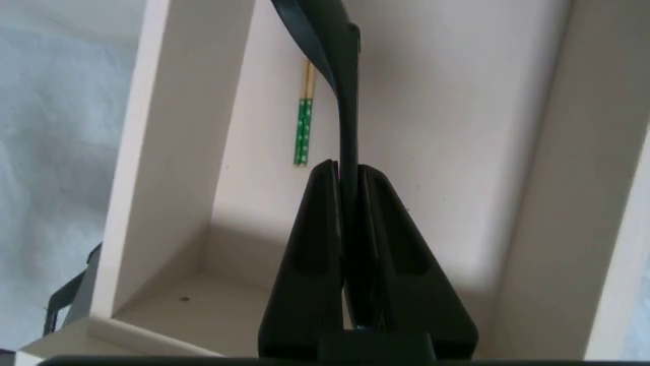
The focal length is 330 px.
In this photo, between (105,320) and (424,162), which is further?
(424,162)

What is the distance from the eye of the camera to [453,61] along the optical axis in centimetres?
35.1

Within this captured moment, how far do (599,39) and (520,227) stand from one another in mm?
183

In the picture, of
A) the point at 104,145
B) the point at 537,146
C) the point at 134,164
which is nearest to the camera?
the point at 134,164

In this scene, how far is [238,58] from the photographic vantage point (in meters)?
0.37

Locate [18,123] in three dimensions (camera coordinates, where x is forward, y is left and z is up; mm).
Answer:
(913, 835, 152)

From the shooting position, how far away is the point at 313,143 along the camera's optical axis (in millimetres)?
374

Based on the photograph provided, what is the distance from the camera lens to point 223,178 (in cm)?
39.2

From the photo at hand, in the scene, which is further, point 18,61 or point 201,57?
point 18,61

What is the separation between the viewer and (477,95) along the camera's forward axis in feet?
1.16

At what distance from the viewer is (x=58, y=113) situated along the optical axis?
0.90 metres

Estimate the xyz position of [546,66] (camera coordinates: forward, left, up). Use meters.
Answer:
(0.341, -0.230, 0.116)

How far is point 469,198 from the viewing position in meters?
0.36

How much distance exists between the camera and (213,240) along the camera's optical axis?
0.40 metres

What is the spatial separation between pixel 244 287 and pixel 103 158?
0.72 m

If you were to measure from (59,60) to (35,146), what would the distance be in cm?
24.5

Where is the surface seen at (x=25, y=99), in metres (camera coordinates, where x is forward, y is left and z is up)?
(0.907, 0.809, 0.218)

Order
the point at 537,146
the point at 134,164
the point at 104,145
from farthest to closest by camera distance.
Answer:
1. the point at 104,145
2. the point at 537,146
3. the point at 134,164

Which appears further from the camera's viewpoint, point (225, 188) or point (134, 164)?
point (225, 188)

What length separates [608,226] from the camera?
23.1 centimetres

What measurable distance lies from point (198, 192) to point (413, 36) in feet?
0.93

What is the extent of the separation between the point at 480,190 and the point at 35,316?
4.099ft

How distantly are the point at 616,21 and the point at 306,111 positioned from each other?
27.9 centimetres
